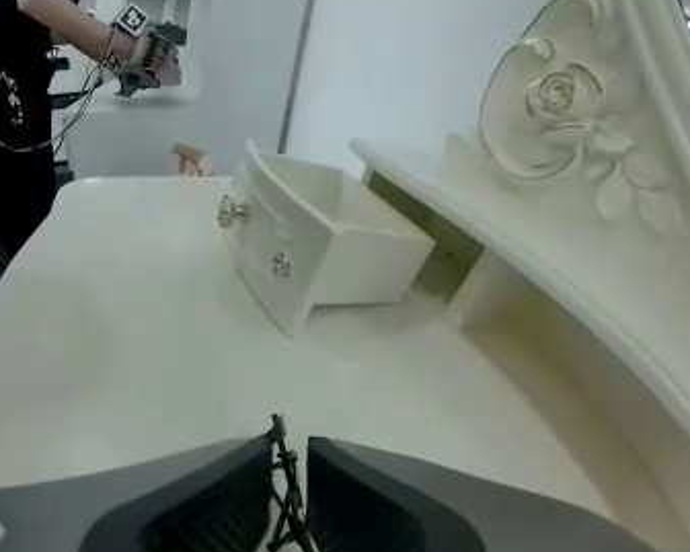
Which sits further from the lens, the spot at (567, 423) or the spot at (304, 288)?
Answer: The spot at (567, 423).
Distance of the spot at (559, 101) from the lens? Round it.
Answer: 24 centimeters.
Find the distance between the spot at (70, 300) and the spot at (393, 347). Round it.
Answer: 23 centimeters.
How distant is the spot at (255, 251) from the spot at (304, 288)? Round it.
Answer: 5 centimeters.
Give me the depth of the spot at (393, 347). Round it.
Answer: 22 centimeters.
